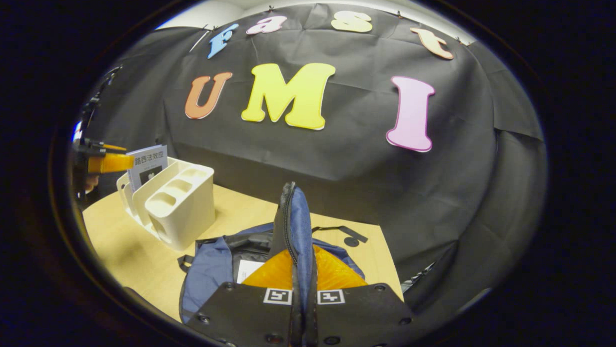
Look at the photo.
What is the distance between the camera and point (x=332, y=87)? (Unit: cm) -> 52
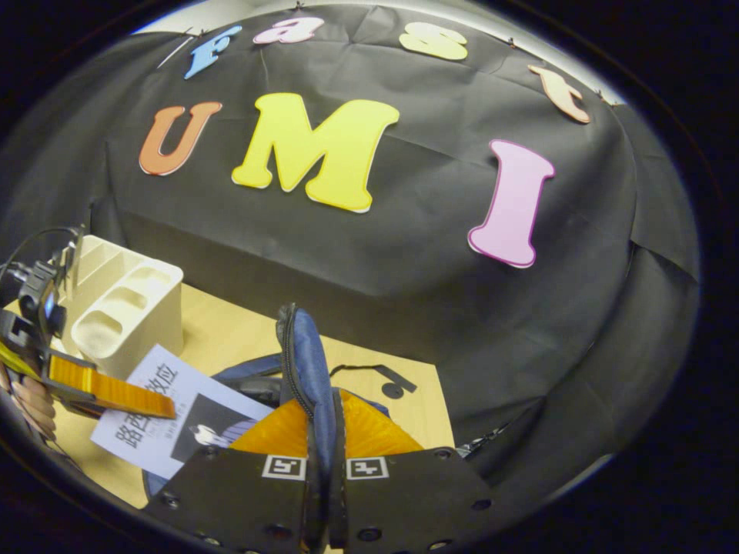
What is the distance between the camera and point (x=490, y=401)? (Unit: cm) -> 64
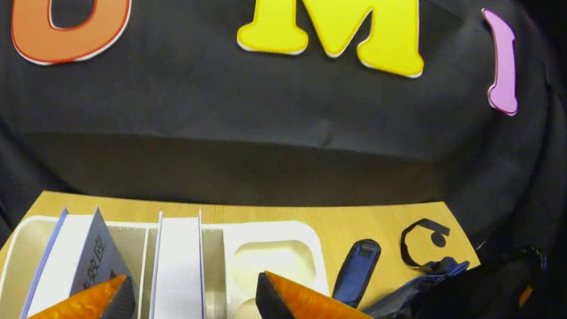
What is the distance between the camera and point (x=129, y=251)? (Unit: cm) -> 24
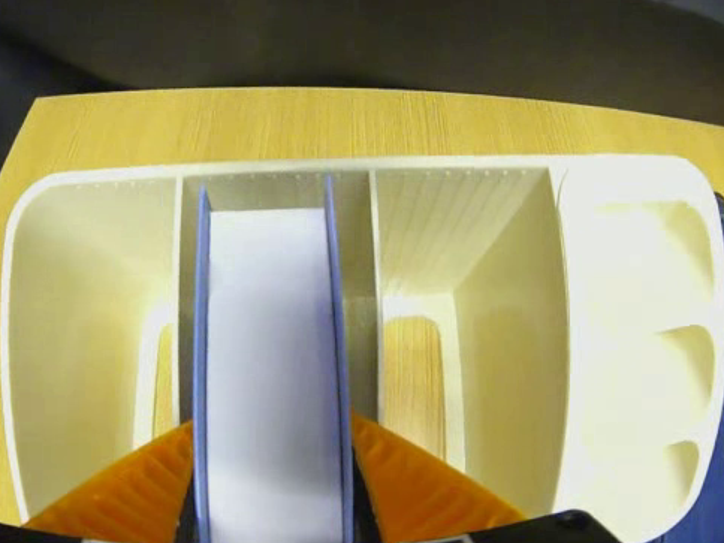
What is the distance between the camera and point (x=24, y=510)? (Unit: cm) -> 15
